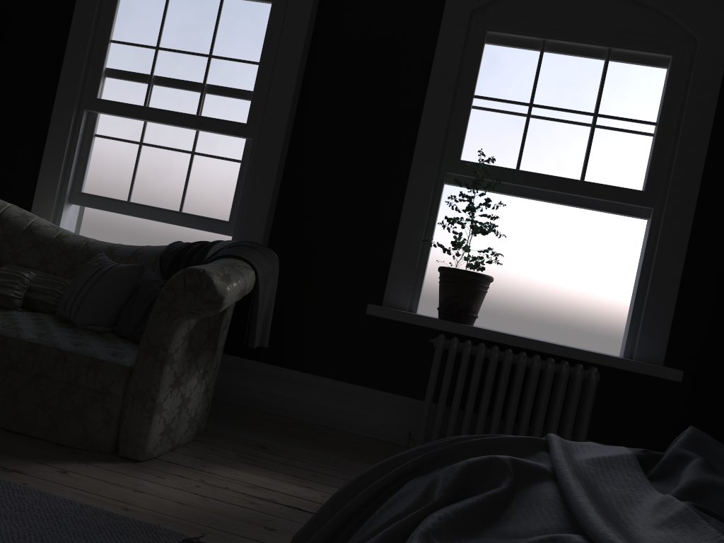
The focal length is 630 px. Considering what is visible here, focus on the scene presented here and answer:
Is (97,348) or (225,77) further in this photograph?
(225,77)

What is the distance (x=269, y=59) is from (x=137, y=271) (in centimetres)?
190

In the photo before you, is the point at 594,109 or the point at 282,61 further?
the point at 282,61

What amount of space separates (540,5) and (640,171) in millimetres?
1313

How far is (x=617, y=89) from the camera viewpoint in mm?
4154

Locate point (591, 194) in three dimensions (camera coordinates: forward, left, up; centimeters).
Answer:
(413, -151, 59)

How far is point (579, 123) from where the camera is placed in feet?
13.7

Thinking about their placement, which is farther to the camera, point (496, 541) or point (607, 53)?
point (607, 53)

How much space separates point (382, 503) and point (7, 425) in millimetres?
2179

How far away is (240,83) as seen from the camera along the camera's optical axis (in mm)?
4585

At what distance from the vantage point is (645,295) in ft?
13.3

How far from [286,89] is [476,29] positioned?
1.38 m

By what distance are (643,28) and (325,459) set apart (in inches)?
135

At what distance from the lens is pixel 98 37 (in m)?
4.76

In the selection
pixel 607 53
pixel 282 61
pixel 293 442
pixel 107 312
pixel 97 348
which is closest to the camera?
pixel 97 348

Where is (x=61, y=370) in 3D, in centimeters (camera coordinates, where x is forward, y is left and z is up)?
(299, 144, -41)

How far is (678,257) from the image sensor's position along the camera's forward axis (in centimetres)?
400

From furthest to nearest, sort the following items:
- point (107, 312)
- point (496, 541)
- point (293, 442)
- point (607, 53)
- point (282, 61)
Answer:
point (282, 61) → point (607, 53) → point (293, 442) → point (107, 312) → point (496, 541)

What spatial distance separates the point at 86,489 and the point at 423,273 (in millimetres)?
2516

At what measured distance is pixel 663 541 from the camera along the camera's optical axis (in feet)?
3.19

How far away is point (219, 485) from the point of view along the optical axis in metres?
2.82

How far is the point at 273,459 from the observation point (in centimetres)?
338

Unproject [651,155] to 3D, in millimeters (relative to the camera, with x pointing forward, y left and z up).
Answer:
(4086, -1887, 835)
